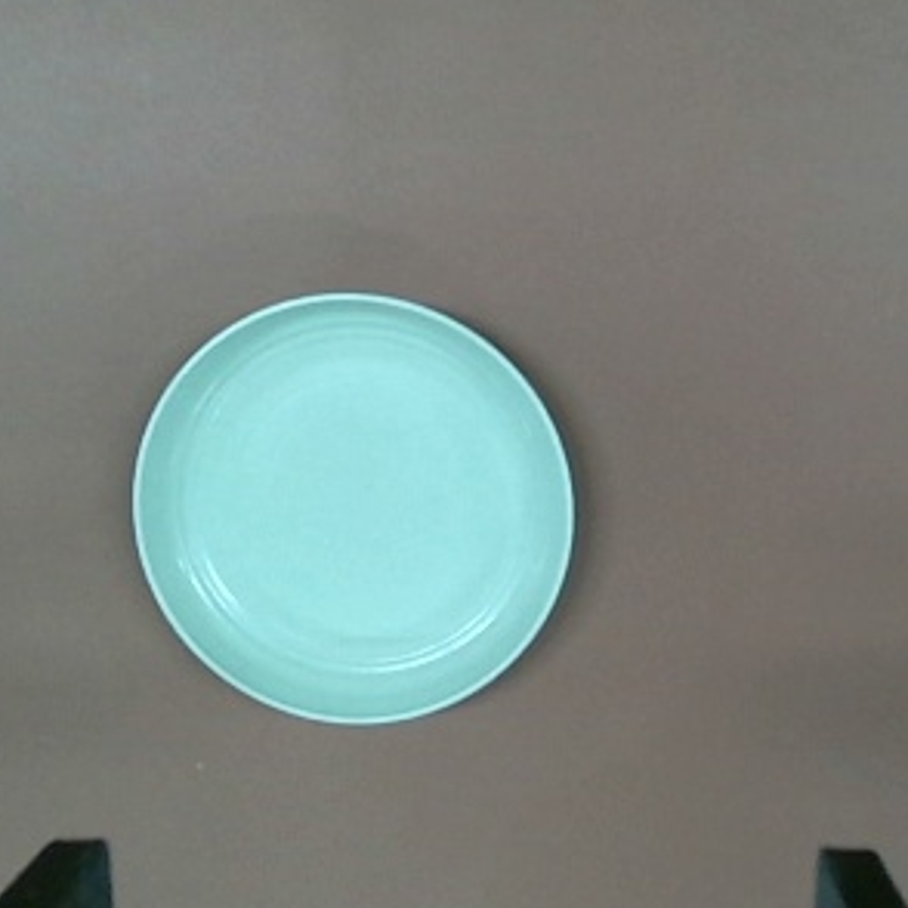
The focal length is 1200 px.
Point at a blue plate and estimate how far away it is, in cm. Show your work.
Location: (350, 467)
Edges: (134, 508), (572, 508)
Apparent span = 572 − 134 = 438 px
True span ≈ 19.9 cm
Distance from the camera = focal length × true span / apparent span = 1200 × 19.9 / 438 = 54.5 cm
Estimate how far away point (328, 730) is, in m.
0.583
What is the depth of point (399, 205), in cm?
54.2
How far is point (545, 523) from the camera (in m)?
0.547
